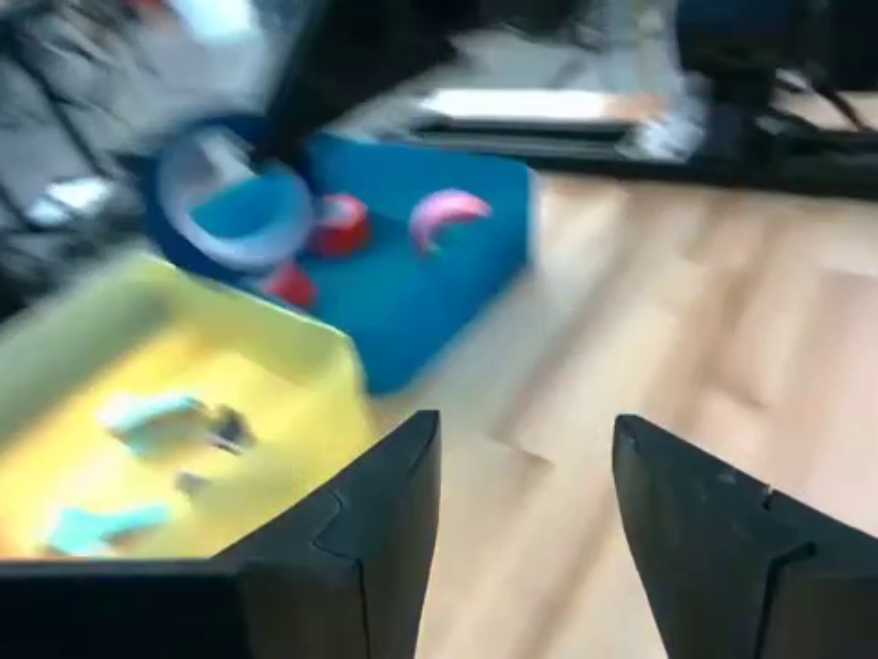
How far into the scene is the yellow bin at 6,456, counting from the camera? Measure in centimetres. Digits only.
=> 39.8
gripper has to go right for the yellow bin at 6,456? Reply YES or NO.
=> NO
